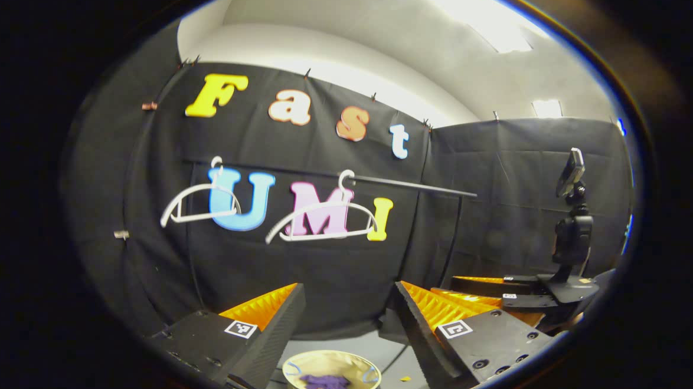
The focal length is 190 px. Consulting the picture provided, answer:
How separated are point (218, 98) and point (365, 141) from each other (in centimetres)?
90.9

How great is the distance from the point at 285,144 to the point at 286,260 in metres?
0.671

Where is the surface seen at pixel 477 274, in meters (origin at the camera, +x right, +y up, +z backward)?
(0.742, -0.512, -0.792)

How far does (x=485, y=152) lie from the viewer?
924 millimetres

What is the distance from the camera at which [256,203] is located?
81.4cm

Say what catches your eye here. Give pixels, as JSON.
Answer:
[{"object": "round cream laundry hamper", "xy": [302, 363]}, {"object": "thin black rail", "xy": [409, 185]}]

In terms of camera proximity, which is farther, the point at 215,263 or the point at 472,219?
the point at 472,219

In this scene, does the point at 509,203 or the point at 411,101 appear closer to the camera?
the point at 509,203

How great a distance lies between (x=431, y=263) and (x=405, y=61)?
8.158 feet

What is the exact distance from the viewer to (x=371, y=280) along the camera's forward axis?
108.4cm

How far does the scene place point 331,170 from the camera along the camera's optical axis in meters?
0.991

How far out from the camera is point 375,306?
43.10 inches

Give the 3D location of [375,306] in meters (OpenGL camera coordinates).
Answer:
(0.197, -0.886, -1.095)

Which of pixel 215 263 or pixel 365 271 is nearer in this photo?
pixel 215 263

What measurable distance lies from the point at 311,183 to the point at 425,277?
1.037 metres

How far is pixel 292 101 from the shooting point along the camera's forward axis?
89.7 centimetres

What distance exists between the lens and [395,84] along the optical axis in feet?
5.419

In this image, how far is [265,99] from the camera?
0.826m
